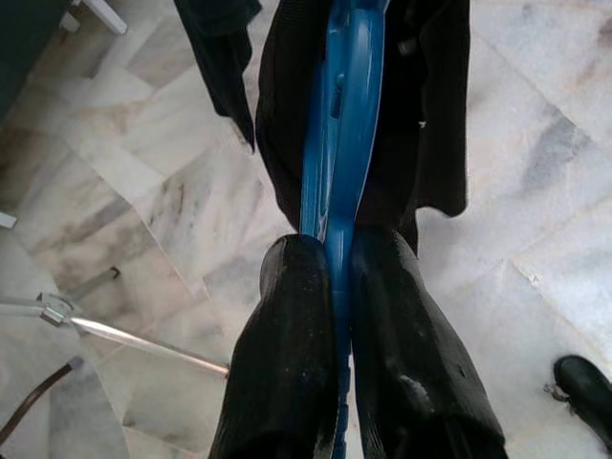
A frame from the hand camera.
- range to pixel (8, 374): 1.004 m
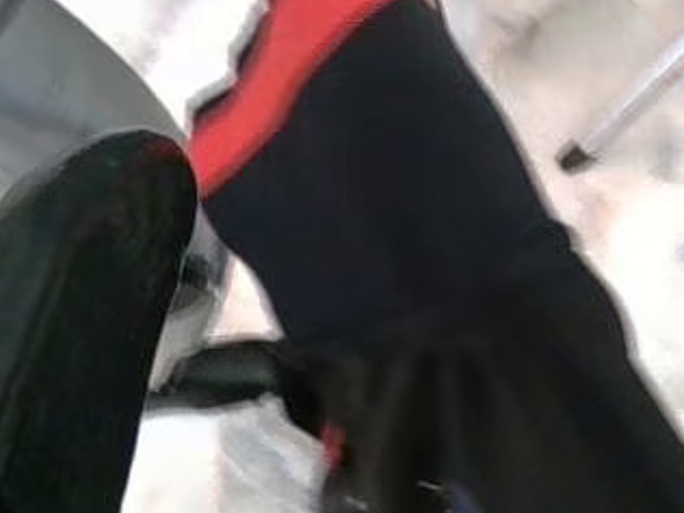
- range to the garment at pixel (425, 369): 0.218 m
